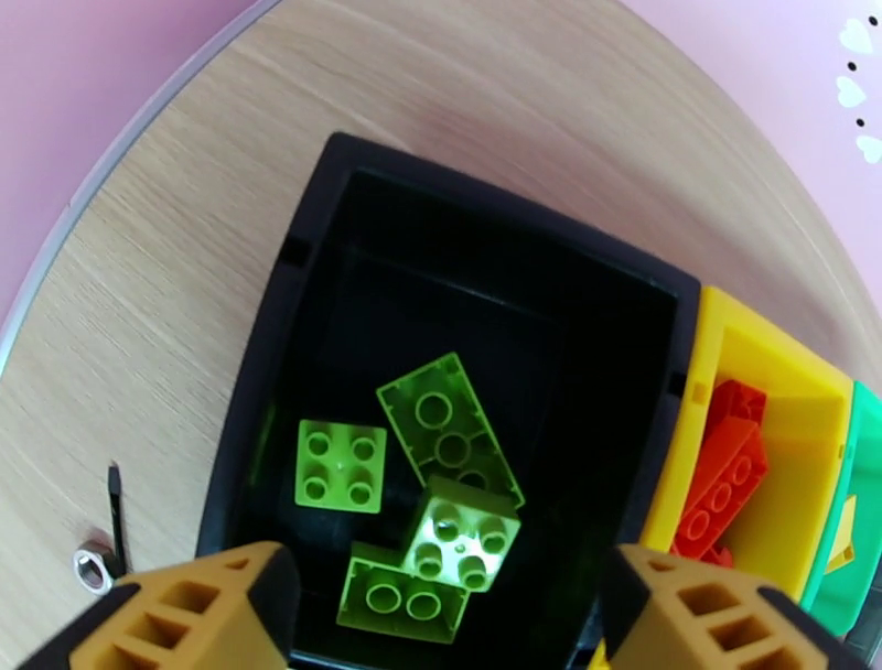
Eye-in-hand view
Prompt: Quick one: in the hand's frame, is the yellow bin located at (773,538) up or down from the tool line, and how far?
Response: 74 mm down

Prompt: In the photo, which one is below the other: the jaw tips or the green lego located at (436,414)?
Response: The jaw tips

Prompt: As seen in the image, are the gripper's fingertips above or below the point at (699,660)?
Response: Above

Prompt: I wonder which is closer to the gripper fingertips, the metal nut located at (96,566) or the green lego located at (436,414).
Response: green lego

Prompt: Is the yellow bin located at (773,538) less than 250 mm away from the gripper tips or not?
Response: Yep

